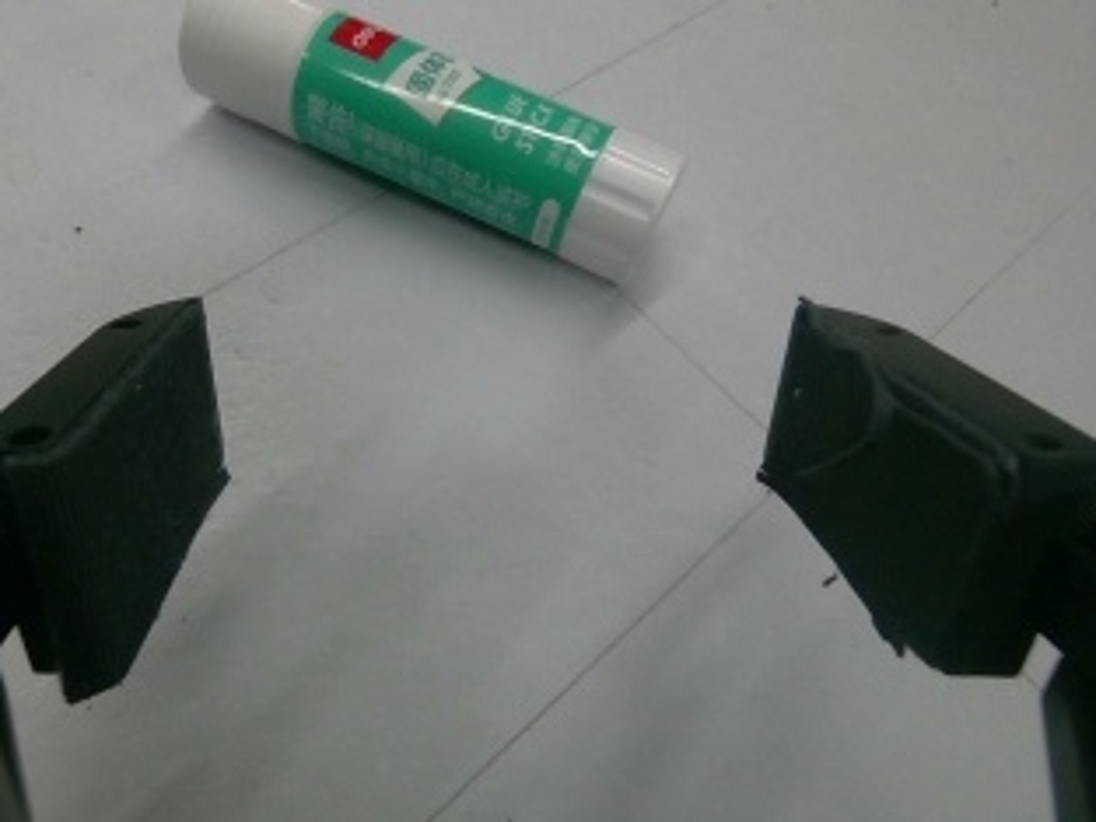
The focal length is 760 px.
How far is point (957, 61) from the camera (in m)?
0.185
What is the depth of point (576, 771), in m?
0.110
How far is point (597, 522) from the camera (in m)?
0.127
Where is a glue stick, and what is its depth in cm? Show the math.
Pixel: (432, 131)
Endpoints: (392, 184), (448, 56)
Size in the image = √((448 - 392)² + (184 - 56)²) = 140 px
Real size ≈ 2.5 cm
Depth = focal length · real size / size in the image = 760 · 2.5 / 140 = 13.6 cm
